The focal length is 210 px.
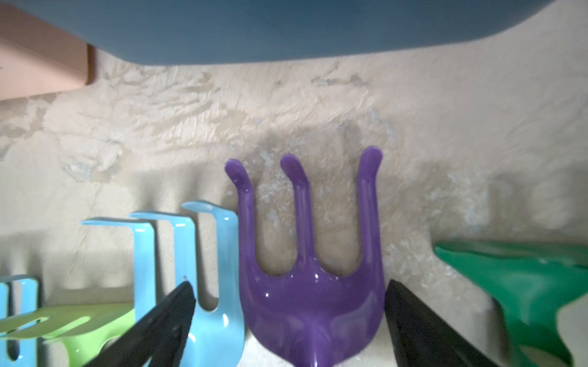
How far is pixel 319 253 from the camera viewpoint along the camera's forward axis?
10.9 centimetres

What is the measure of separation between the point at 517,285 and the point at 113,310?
202mm

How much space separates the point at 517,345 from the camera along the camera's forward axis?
9.0 centimetres

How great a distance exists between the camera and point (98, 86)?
0.436 ft

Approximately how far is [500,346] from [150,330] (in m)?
0.148

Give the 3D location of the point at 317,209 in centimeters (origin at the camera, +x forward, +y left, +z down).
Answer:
(10.9, -1.4, 1.3)

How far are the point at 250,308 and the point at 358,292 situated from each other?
5.5 cm

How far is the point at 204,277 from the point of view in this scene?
4.69 inches

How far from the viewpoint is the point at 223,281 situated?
0.113 metres

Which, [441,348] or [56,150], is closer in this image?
[441,348]

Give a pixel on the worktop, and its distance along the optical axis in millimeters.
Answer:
[190,111], 122 millimeters

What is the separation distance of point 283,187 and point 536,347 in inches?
5.05

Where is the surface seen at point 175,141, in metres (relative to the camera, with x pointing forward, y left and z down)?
(0.123, 0.069, -0.023)

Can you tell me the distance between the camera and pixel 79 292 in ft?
0.435

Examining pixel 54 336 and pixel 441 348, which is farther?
pixel 54 336

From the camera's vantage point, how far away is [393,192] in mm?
103

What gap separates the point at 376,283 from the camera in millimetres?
98

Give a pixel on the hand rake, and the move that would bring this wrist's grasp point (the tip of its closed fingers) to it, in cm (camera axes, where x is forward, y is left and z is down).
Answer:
(310,305), offset (0.4, -0.9, 0.4)

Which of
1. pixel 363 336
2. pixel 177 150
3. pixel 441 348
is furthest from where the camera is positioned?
pixel 177 150
